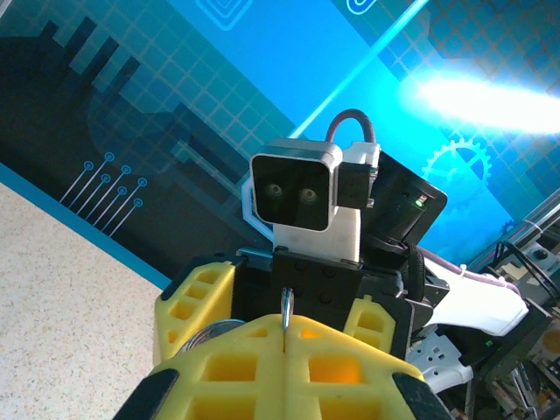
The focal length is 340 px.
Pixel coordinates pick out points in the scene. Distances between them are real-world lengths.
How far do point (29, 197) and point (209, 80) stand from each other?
38.4 cm

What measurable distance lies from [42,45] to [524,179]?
95.9 cm

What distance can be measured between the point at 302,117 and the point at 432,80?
255 millimetres

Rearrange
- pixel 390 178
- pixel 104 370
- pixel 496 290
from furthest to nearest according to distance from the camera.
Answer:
pixel 104 370, pixel 496 290, pixel 390 178

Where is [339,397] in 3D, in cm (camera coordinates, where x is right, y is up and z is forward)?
(1.0, -3.2, 5.8)

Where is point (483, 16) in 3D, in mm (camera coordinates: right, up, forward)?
(363, 345, 601)

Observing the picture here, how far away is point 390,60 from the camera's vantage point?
61.4 cm

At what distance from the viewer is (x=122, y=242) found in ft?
2.264

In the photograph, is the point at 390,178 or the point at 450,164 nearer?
the point at 390,178

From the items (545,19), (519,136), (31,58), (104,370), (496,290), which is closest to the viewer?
(496,290)

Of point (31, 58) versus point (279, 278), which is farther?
point (31, 58)

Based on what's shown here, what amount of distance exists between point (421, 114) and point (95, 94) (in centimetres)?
60.0

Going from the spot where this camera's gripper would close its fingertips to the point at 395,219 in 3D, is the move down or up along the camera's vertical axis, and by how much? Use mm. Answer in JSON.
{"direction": "up", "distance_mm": 28}

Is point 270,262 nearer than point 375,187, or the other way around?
point 270,262

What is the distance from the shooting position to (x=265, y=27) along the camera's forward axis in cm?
57.7

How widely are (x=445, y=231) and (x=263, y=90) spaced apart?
49.7 cm

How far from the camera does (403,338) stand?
0.448 ft

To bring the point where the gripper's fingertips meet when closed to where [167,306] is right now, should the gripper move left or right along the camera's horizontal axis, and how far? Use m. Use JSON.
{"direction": "left", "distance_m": 0.052}

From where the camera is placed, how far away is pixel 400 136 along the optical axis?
66.6 cm

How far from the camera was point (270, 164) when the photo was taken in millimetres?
161

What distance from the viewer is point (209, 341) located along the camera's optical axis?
7.5 cm

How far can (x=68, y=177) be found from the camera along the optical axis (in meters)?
0.635

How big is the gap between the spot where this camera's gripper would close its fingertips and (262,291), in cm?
10.5

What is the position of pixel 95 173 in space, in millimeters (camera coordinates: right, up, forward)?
(-347, 68, 638)

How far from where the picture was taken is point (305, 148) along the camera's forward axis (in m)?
0.165

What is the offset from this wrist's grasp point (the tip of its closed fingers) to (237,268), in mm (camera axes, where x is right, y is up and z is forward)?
(-24, 3, 90)

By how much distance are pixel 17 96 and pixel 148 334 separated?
0.465 meters
